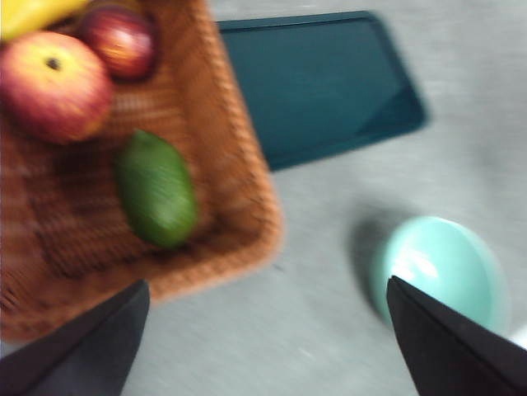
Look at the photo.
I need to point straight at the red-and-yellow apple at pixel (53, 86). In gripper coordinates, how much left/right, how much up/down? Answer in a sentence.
The sideways and vertical offset from the gripper's axis to the red-and-yellow apple at pixel (53, 86) is 137mm left and 54mm up.
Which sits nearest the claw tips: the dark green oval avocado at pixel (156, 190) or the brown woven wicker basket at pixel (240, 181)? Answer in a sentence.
Checking the dark green oval avocado at pixel (156, 190) against the brown woven wicker basket at pixel (240, 181), the one nearer my gripper is the dark green oval avocado.
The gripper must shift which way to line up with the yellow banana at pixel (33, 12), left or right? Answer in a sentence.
In the photo, the yellow banana at pixel (33, 12) is found to the left of the gripper.
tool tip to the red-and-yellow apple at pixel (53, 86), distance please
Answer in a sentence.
Right now, the red-and-yellow apple at pixel (53, 86) is 205mm from the gripper tips.
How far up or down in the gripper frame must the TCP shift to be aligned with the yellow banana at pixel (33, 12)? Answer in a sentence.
In the end effector frame, the vertical misalignment between the approach axis and the yellow banana at pixel (33, 12) is 102mm up.
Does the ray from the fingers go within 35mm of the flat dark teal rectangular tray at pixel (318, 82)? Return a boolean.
False
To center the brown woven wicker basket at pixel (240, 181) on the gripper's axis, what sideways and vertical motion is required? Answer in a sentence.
The alignment correction needed for the brown woven wicker basket at pixel (240, 181) in the gripper's frame is 25mm left and 20mm down.
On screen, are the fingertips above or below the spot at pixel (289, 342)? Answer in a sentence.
The fingertips appear above the spot at pixel (289, 342) in the photo.
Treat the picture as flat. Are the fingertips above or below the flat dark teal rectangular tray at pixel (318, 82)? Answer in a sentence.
The fingertips appear below the flat dark teal rectangular tray at pixel (318, 82) in the picture.
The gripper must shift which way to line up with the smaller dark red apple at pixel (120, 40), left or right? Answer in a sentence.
For alignment with the smaller dark red apple at pixel (120, 40), the direction of travel is left.
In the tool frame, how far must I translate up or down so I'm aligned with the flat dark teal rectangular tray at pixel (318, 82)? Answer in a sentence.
The TCP, moving up or down in the gripper frame to center on the flat dark teal rectangular tray at pixel (318, 82), needs to go 46mm up.
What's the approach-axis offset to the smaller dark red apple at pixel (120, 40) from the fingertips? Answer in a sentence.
The approach depth from the fingertips to the smaller dark red apple at pixel (120, 40) is about 192mm.
